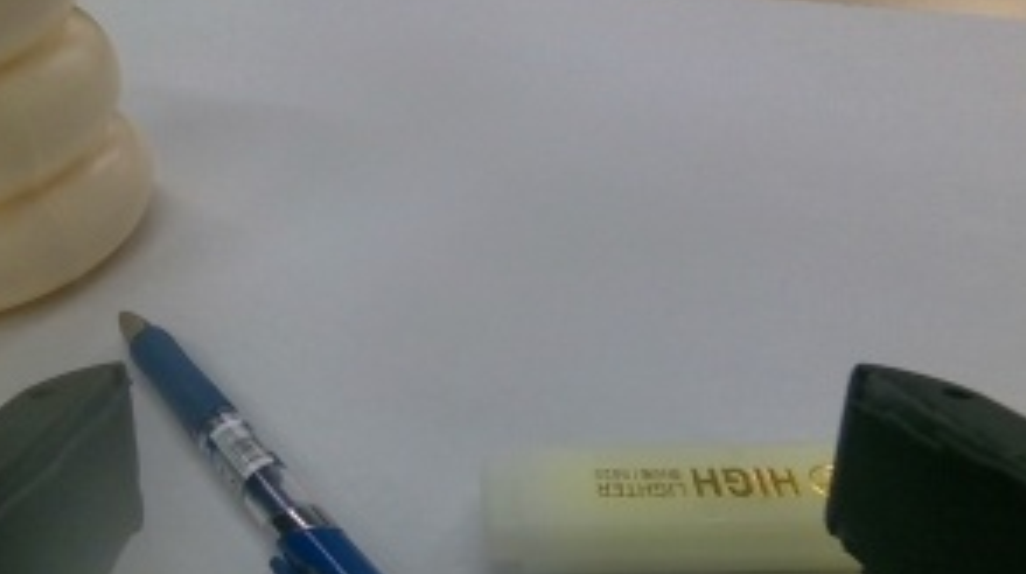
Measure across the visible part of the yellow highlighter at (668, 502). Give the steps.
True span ≈ 2.2 cm
Endpoints: (668, 450), (670, 572)
Span in the image = √((670 − 668)² + (572 − 450)²) = 122 px
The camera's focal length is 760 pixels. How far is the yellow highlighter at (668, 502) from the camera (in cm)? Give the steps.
Depth = focal length × true span / span in the image = 760 × 2.2 / 122 = 13.7 cm
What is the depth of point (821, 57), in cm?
29.8
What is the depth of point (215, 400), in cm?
17.0
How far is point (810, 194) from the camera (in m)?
0.229
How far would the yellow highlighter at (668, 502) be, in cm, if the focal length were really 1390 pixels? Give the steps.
Depth = focal length × true span / span in the image = 1390 × 2.2 / 122 = 25.1 cm
